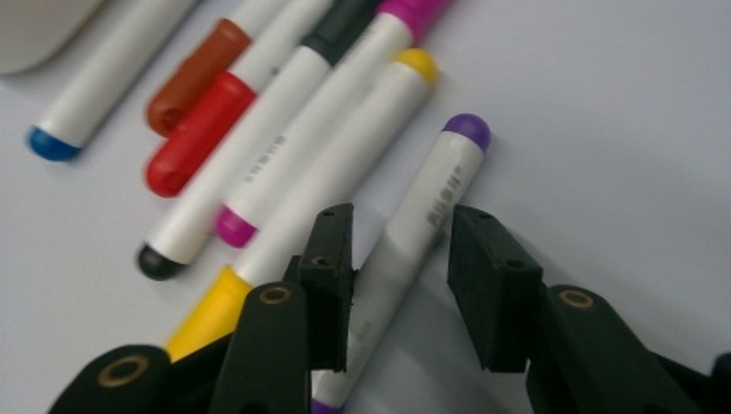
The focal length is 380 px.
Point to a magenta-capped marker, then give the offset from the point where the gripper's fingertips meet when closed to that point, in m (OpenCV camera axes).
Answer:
[340, 95], offset (-0.017, -0.042, 0.008)

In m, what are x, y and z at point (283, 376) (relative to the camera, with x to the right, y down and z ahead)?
(-0.011, 0.022, 0.049)

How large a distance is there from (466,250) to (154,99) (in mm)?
118

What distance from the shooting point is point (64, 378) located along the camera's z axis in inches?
4.90

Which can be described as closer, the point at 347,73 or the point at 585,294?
the point at 585,294

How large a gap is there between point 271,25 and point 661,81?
130mm

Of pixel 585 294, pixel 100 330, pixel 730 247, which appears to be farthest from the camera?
pixel 100 330

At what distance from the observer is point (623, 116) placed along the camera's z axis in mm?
115

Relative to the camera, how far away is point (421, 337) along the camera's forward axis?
10.8cm

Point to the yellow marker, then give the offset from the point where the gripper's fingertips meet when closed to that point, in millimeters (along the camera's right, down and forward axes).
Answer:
(328, 195), offset (-20, -10, 1)

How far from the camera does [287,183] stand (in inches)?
4.56

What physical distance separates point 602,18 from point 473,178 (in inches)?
2.83

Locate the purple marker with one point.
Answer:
(423, 214)

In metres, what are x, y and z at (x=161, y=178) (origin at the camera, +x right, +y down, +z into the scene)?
(-0.068, -0.009, 0.124)

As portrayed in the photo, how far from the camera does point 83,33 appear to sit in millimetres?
166

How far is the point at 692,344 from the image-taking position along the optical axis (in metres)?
0.096

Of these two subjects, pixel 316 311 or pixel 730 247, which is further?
pixel 730 247

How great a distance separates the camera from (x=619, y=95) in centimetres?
11.7

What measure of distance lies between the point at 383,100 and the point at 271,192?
4.5 centimetres

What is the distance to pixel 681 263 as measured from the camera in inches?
4.00
